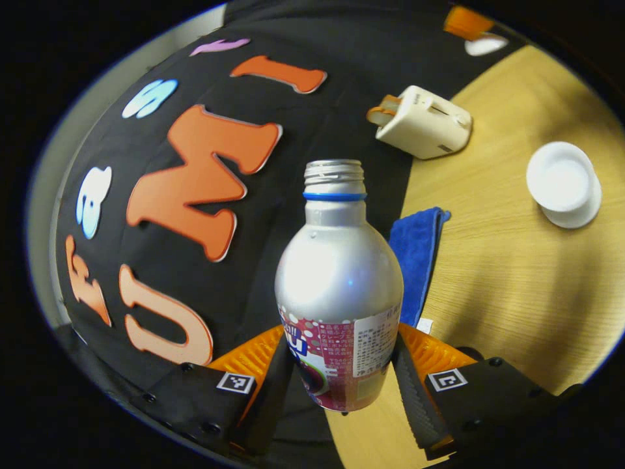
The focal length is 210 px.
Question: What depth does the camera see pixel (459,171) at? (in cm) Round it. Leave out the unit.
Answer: 31

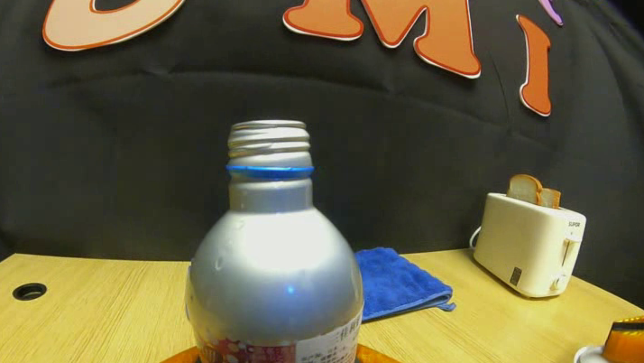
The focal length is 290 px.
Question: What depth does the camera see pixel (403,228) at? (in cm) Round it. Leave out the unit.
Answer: 42

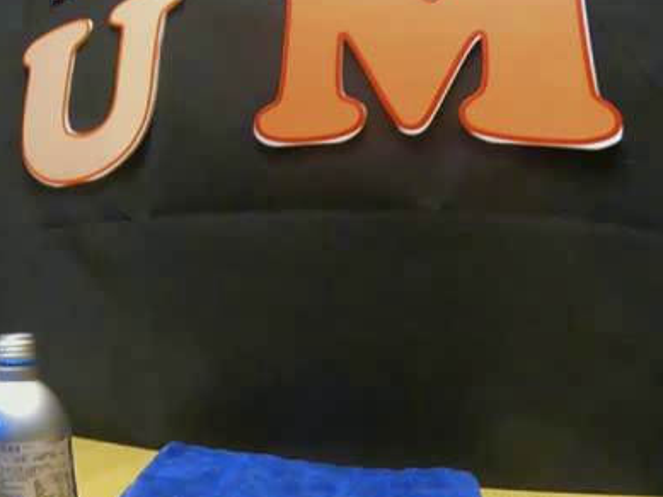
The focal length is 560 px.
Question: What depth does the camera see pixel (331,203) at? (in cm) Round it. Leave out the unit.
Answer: 55

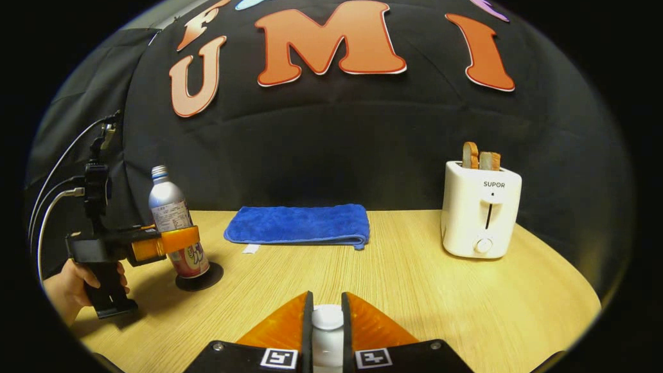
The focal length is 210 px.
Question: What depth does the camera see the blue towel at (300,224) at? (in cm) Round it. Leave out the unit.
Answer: 44

